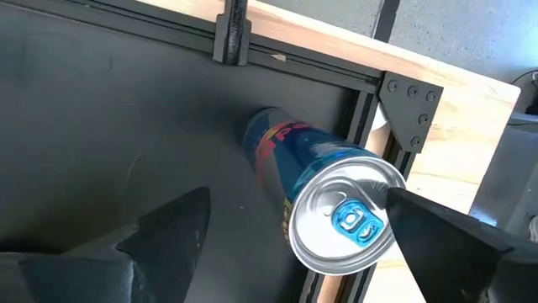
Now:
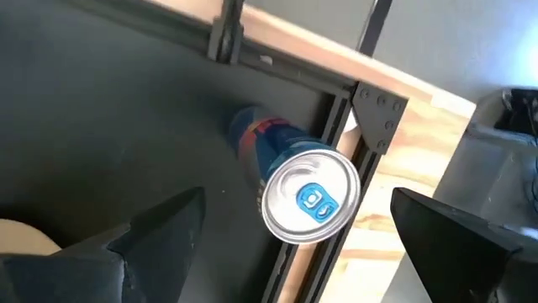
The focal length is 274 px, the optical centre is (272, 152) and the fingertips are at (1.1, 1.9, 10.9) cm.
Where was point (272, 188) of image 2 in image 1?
[301, 209]
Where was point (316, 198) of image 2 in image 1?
[356, 217]
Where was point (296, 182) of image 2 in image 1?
[329, 199]
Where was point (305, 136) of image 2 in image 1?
[333, 141]
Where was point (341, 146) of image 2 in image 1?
[370, 146]
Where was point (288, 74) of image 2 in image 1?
[304, 71]
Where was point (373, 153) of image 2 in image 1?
[406, 152]
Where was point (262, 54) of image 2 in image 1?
[274, 51]
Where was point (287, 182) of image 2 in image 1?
[319, 199]
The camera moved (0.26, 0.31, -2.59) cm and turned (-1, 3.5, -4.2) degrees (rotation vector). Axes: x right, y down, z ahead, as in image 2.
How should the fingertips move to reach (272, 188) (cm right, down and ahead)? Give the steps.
In image 1: (301, 209)
Lens distortion: small
Corrected for the turn = (301, 209) rotated by (1, -3.5, 4.2) degrees = (280, 205)
Shift in y = 205 − 188 = 17 px
Pixels from centre = 205 − 152 = 53 px
Depth = (focal length × move down − pixels from centre × move ahead) ÷ shift = (274 × 0.31 − 53 × (-2.59)) ÷ 17 = (84.94 − (-137.27)) ÷ 17 = 222.21 ÷ 17 = 13.1 cm
Right of the camera = (x − centre x) × depth ÷ focal length = (272 − 272) × 13.1 ÷ 274 = 0.0 cm
Down from the camera = (y − centre y) × depth ÷ focal length = (188 − 152) × 13.1 ÷ 274 = 1.7 cm
Offset = (right, down, depth) − fingertips = (0.0, 1.7, 13.1) − (1.1, 1.9, 10.9) = (-1.1, -0.2, 2.2) cm
Between the fingers? no
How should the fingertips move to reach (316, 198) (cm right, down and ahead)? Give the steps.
In image 1: (356, 217)
Lens distortion: small
Corrected for the turn = (356, 217) rotated by (1, -3.5, 4.2) degrees = (333, 216)
Shift in y = 216 − 198 = 18 px
Pixels from centre = 216 − 152 = 64 px
Depth = (focal length × move down − pixels from centre × move ahead) ÷ shift = (274 × 0.31 − 64 × (-2.59)) ÷ 18 = (84.94 − (-165.76)) ÷ 18 = 250.7 ÷ 18 = 13.9 cm
Right of the camera = (x − centre x) × depth ÷ focal length = (316 − 272) × 13.9 ÷ 274 = 2.2 cm
Down from the camera = (y − centre y) × depth ÷ focal length = (198 − 152) × 13.9 ÷ 274 = 2.3 cm
Offset = (right, down, depth) − fingertips = (2.2, 2.3, 13.9) − (1.1, 1.9, 10.9) = (1.1, 0.4, 3.0) cm
Between the fingers? no
